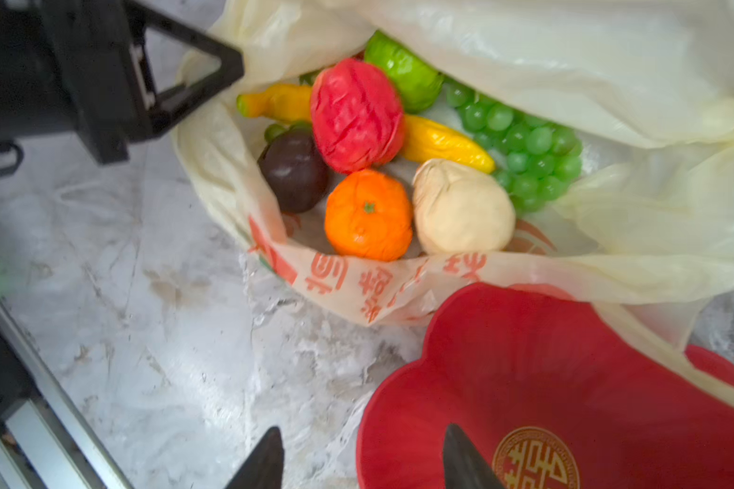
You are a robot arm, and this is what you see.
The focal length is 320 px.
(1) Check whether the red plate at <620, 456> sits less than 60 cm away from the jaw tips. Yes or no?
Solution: yes
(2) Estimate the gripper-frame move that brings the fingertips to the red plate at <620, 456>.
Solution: 17.8 cm right, 12.5 cm down and 8.0 cm forward
